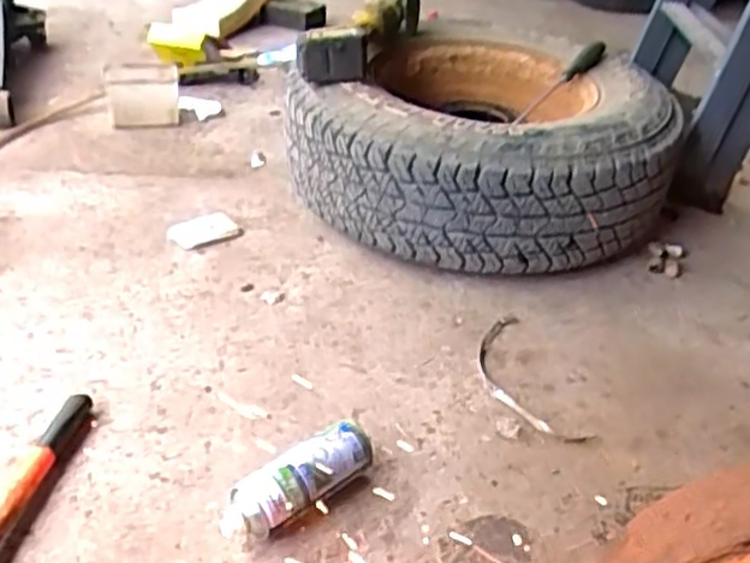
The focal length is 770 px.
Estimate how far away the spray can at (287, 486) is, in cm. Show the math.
Edges: (221, 530), (367, 434)
Real size ~ 19.5 cm
Size in the image = sqrt((367 - 221)**2 + (530 - 434)**2) = 175 px
Distance from the camera = focal length * real size / size in the image = 770 * 19.5 / 175 = 85.8 cm
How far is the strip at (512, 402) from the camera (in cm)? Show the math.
Edges: (498, 319), (579, 443)
Real size ~ 20.8 cm
Size in the image = sqrt((579 - 498)**2 + (443 - 319)**2) = 148 px
Distance from the camera = focal length * real size / size in the image = 770 * 20.8 / 148 = 108.2 cm
